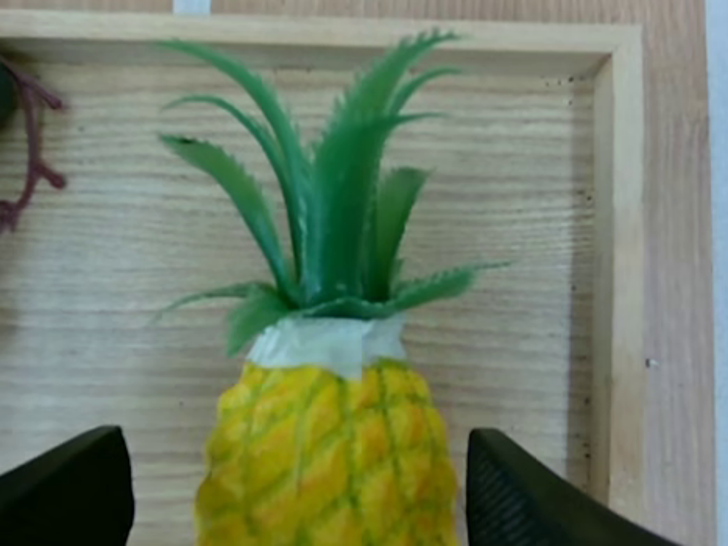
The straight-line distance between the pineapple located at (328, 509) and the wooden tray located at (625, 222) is 102 mm.
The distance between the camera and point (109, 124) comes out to 179 mm.
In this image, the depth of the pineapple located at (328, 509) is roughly 108 mm.
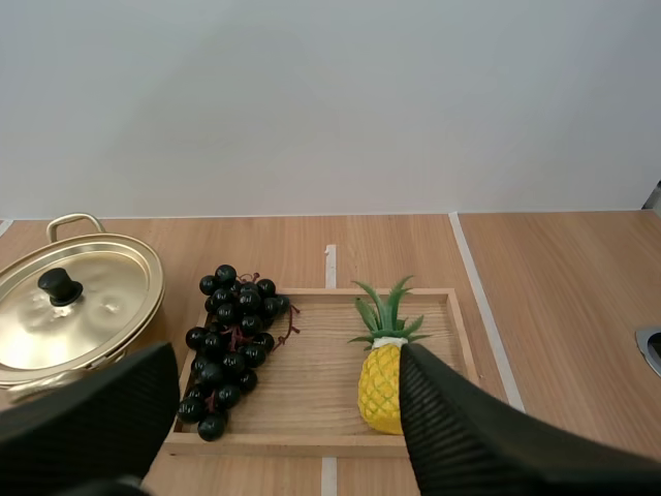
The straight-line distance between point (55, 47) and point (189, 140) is 149 mm.
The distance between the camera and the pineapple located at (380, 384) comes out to 299 mm.
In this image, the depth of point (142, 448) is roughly 95 mm.
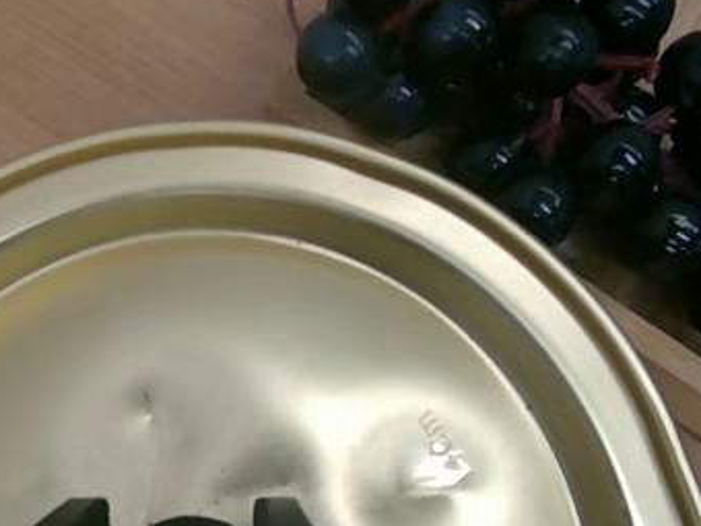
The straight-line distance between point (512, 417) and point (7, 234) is 95 mm.
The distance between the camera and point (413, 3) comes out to 189 mm.
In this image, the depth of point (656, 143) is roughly 196 mm.
